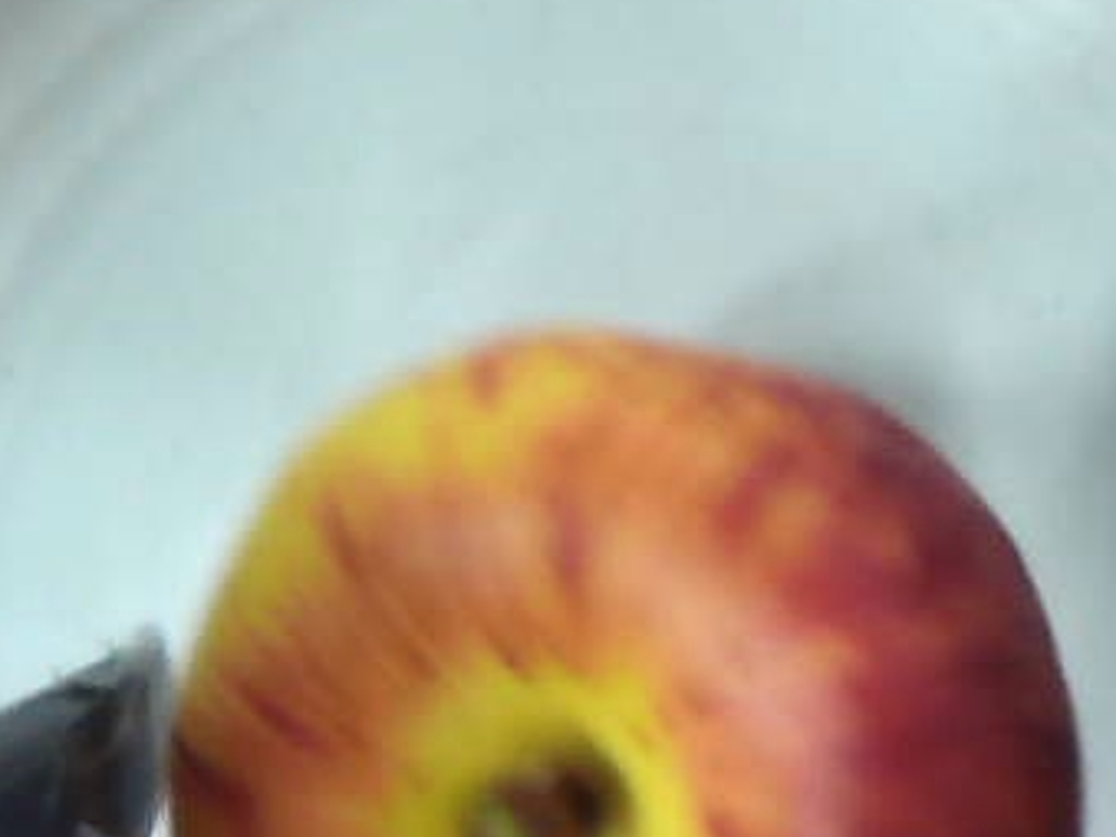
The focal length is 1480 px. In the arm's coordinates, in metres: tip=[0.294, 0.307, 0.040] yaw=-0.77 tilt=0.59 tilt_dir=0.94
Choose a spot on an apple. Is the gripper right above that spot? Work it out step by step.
Apple: pixel (623, 749)
Where the gripper would land: (696, 681)
Gap right in the image ≈ -0.002 m
Gap up in the image ≈ -0.006 m
Image right, in the arm's axes = (cos(yaw), sin(yaw)) = (cos(-0.77), sin(-0.77)) = (0.718, -0.696)
Image up, in the arm's axes = (-sin(yaw), cos(yaw)) = (0.696, 0.718)
Move = gap right × image right + gap up × image up = -0.002 × (0.718, -0.696) + (-0.006) × (0.696, 0.718) = (-0.006, -0.003) m
Goal = tip + move = (0.294, 0.307) + (-0.006, -0.003) = (0.288, 0.304) m
Length of the move = √((-0.006)² + (-0.003)²) = 0.007 m
Lined up (within 0.02 m)? 0.007 < 0.02, so yes
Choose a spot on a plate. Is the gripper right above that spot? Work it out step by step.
Plate: pixel (771, 37)
Where the gripper would land: (696, 681)
Gap right in the image ≈ 0.006 m
Gap up in the image ≈ 0.073 m
Image right, in the arm's axes = (cos(yaw), sin(yaw)) = (cos(-0.77), sin(-0.77)) = (0.718, -0.696)
Image up, in the arm's axes = (-sin(yaw), cos(yaw)) = (0.696, 0.718)
Move = gap right × image right + gap up × image up = 0.006 × (0.718, -0.696) + 0.073 × (0.696, 0.718) = (0.055, 0.048) m
Goal = tip + move = (0.294, 0.307) + (0.055, 0.048) = (0.349, 0.355) m
Length of the move = √(0.055² + 0.048²) = 0.073 m
Lined up (within 0.02 m)? 0.073 ≥ 0.02, so no
